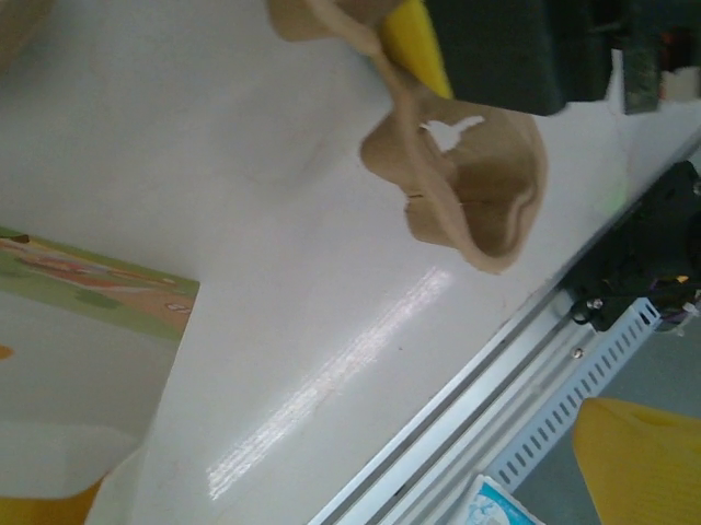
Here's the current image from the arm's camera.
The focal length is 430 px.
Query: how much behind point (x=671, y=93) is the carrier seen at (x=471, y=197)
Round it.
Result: 0.13 meters
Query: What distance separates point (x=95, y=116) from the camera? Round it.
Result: 0.29 meters
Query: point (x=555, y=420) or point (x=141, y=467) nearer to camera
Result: point (x=141, y=467)
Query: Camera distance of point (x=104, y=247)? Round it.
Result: 0.29 meters
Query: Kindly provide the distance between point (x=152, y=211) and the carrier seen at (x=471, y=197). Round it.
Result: 0.21 meters
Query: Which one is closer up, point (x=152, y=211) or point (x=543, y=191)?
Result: point (x=543, y=191)
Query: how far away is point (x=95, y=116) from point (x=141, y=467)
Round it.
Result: 0.25 meters
